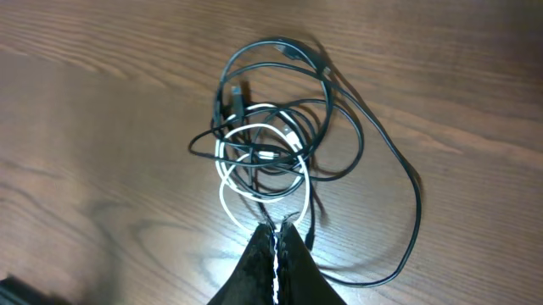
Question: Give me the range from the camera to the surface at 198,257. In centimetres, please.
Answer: 37.4 cm

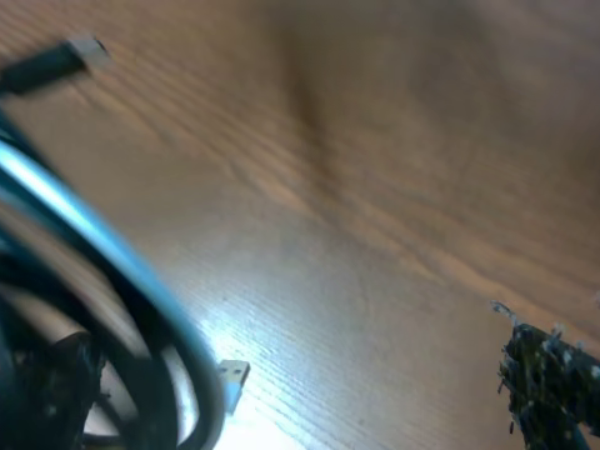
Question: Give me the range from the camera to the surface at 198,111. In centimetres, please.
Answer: 37.8 cm

